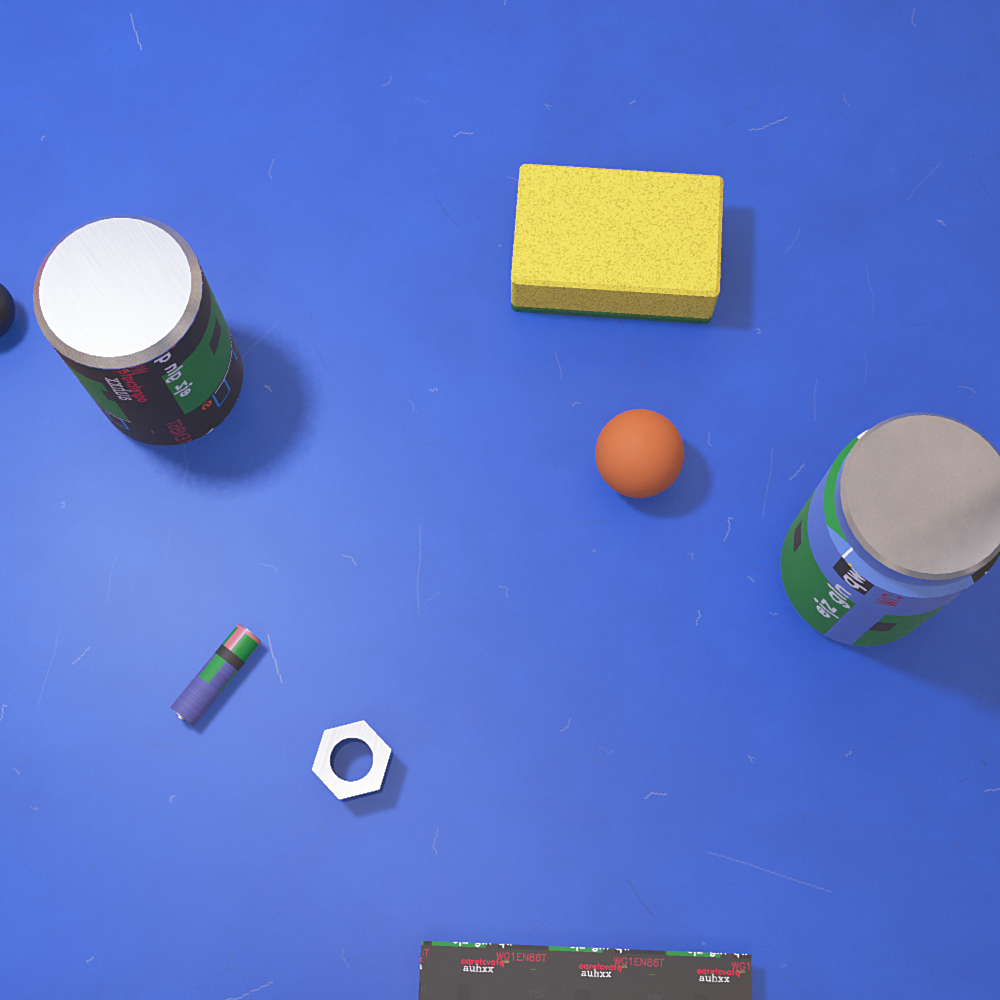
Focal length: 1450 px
Quick one: depth of the nut near (x=335, y=744), in meters? Answer in JSON.
=> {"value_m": 0.665}
Is the jar near (x=894, y=529) more distant from the camera than 0.26 m? Answer in JSON.
=> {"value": true}
Guess how far the can near (x=139, y=328) is from the lens. I need it in meters. Answer in JSON.
=> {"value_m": 0.625}
What's the range from the camera to the battery near (x=215, y=675), in meters? Answer in JSON.
=> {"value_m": 0.678}
What distance is the spot at pixel (x=334, y=715) from the camera at, in meters? Answer in JSON.
=> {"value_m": 0.686}
